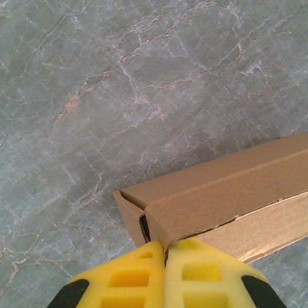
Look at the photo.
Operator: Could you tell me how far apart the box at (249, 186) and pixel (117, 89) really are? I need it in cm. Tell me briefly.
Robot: About 18.4 centimeters.
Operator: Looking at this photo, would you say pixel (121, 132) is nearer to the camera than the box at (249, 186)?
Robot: no
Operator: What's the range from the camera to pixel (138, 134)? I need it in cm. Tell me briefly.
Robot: I'd say 25.5 centimeters.
